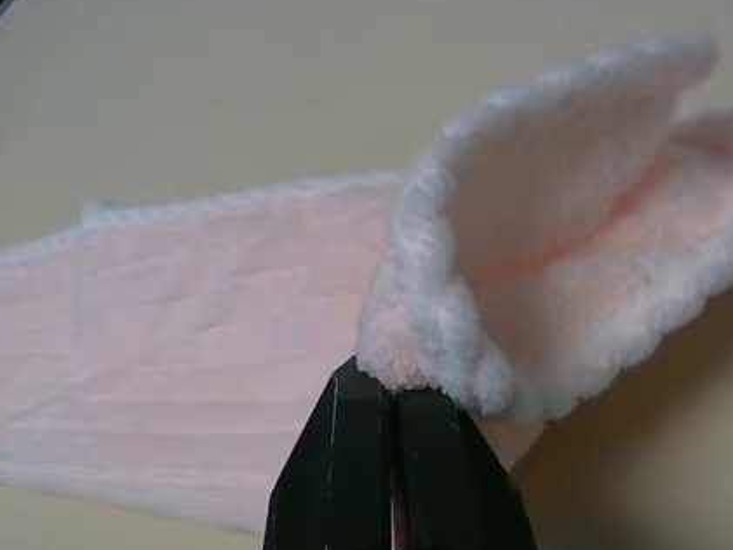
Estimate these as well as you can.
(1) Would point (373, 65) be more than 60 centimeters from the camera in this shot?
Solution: No
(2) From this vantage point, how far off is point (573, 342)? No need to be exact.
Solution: 13 centimeters
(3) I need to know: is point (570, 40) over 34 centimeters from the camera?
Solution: No
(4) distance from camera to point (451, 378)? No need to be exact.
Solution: 11 centimeters
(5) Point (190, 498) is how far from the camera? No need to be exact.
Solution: 18 centimeters
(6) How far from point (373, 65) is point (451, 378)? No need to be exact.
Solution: 20 centimeters
